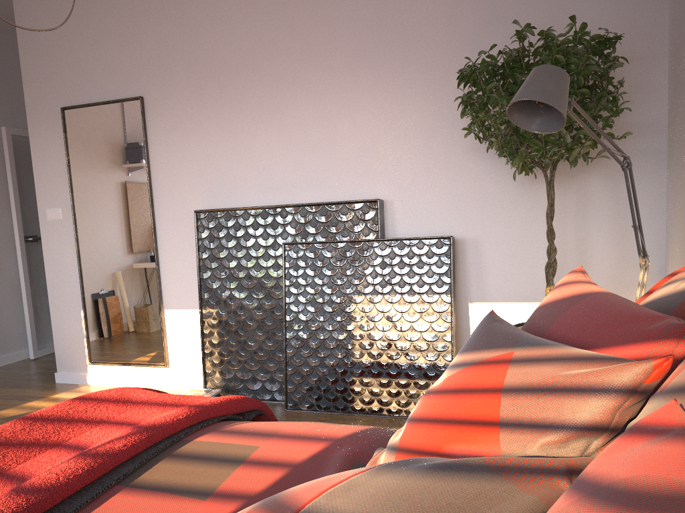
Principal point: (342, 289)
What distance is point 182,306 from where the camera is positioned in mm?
4083

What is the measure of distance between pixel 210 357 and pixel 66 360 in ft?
4.46

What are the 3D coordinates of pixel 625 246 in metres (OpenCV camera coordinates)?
(1.49, -0.23, 3.12)

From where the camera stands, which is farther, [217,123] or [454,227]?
[217,123]

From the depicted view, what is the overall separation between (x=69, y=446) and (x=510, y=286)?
2460 millimetres

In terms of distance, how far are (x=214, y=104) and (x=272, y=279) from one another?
46.8 inches

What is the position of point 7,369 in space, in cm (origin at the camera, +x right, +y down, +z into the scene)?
(-288, 69, 508)

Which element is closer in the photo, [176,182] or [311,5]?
[311,5]

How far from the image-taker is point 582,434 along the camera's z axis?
101cm

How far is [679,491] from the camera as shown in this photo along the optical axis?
0.55 metres

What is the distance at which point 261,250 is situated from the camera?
12.2 feet

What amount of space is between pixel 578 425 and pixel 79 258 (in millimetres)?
4040

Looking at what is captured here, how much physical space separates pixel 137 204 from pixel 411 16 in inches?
85.1

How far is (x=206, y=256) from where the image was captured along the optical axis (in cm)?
385

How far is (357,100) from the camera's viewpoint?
11.4ft

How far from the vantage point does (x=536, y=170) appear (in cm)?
321

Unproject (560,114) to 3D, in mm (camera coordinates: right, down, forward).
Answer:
(718, -576, 1952)

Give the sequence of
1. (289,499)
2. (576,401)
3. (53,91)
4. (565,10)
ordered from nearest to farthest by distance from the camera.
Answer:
(289,499)
(576,401)
(565,10)
(53,91)

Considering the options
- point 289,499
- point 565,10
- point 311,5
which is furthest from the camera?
point 311,5

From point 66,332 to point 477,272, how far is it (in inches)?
121

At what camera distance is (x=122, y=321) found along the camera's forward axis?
14.0 feet

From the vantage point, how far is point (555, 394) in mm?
1062

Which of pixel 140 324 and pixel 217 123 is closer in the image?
pixel 217 123
